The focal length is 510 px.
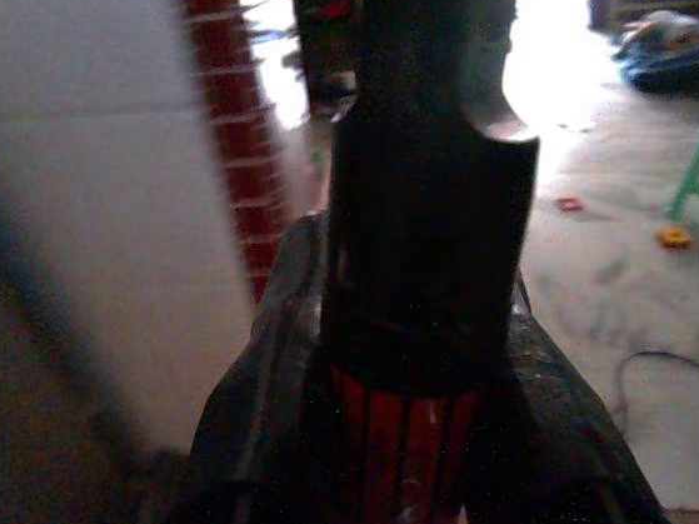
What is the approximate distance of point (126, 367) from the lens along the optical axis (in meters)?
0.806

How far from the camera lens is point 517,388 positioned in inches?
2.37

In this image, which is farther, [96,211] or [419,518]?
[96,211]

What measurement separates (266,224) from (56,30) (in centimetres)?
28.2

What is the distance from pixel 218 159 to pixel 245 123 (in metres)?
0.058

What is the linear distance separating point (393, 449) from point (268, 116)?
49.6 cm

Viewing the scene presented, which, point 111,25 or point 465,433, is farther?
point 111,25

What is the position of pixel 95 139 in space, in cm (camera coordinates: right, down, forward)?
(-28.4, -13.7, 57.3)

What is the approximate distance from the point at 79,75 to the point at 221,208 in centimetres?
19.8

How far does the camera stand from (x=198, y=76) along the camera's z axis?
0.502 metres

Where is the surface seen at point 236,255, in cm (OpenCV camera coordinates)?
(-13.9, -0.8, 63.3)

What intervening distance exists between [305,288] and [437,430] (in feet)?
0.087

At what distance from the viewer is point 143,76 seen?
0.521m

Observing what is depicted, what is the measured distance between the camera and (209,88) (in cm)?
50.6

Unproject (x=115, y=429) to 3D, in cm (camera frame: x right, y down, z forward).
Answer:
(-41.1, 29.5, 90.0)

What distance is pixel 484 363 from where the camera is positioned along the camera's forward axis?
2.38 inches

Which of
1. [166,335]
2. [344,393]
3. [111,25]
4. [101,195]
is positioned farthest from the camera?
[166,335]

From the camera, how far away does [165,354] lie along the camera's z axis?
77.2 centimetres

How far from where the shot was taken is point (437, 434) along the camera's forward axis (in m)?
0.063

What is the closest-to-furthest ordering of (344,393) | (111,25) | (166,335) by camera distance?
(344,393) < (111,25) < (166,335)

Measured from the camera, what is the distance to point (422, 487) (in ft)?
0.220

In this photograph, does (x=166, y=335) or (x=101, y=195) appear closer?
(x=101, y=195)

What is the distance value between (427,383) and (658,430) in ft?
3.646
